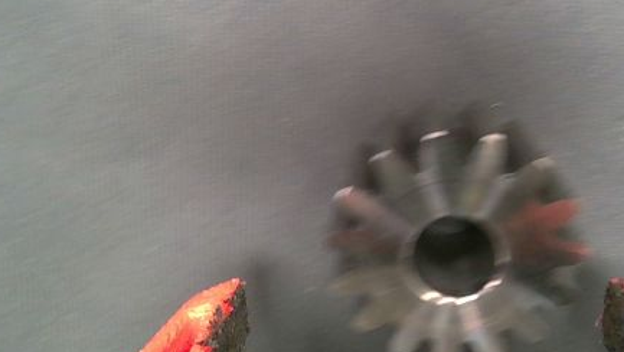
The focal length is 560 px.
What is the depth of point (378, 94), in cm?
10.5
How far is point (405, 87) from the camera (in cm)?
10.4
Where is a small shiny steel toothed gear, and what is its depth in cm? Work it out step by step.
Position in the image: (474, 208)
Edge pixels: (336, 248), (587, 248)
Apparent size = 587 - 336 = 251 px
Physical size ≈ 4.0 cm
Depth = focal length * physical size / apparent size = 560 * 4.0 / 251 = 8.9 cm
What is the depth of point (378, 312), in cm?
9.3
